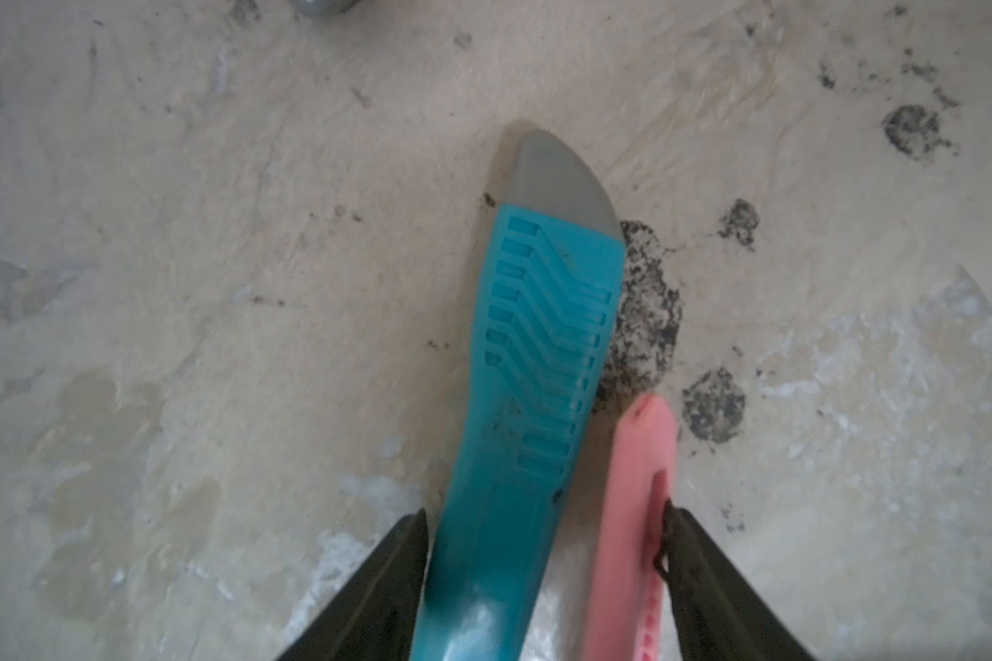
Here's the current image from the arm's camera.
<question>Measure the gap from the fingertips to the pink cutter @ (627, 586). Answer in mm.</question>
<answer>The fingertips are 22 millimeters from the pink cutter @ (627, 586).</answer>
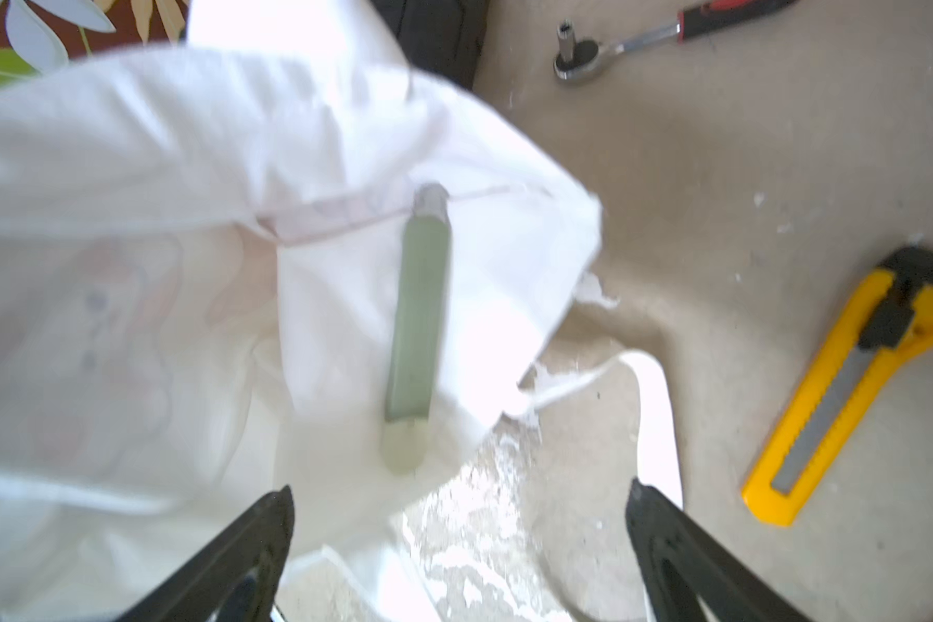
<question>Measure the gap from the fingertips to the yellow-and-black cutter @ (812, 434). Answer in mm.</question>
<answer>The fingertips are 211 millimeters from the yellow-and-black cutter @ (812, 434).</answer>
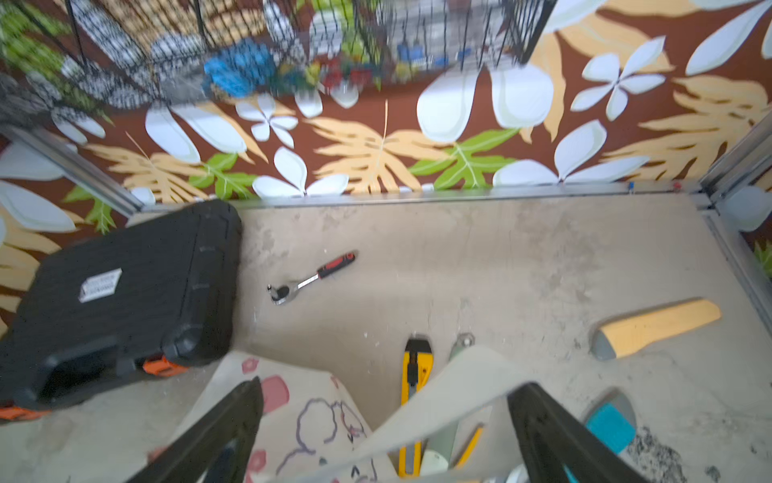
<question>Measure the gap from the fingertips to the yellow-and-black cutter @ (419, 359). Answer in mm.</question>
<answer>The fingertips are 283 millimeters from the yellow-and-black cutter @ (419, 359).</answer>
